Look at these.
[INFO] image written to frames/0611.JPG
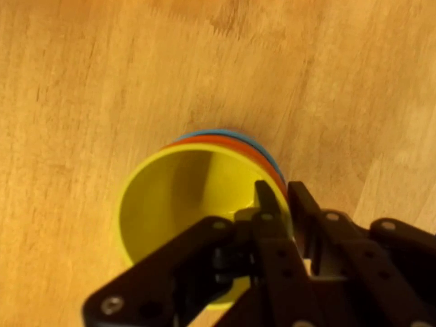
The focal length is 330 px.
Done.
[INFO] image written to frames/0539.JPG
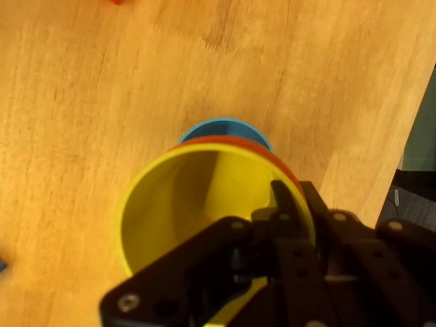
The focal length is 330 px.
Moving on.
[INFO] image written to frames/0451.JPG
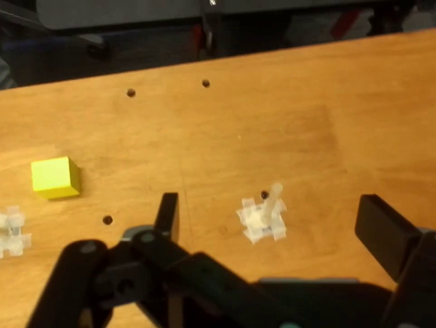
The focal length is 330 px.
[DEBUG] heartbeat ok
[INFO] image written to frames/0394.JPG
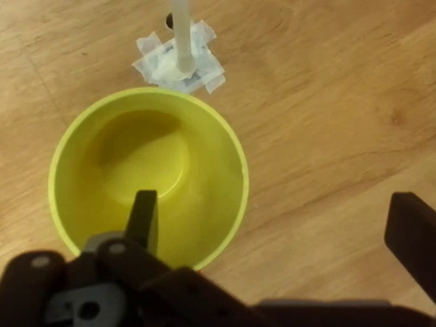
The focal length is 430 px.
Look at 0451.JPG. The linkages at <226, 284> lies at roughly 0.085 m from the camera.
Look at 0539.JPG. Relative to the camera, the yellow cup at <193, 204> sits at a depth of 0.218 m.
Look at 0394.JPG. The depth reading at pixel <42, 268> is 0.102 m.
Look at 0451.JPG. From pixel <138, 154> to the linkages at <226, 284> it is 0.271 m.
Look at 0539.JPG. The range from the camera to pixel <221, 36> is 0.307 m.
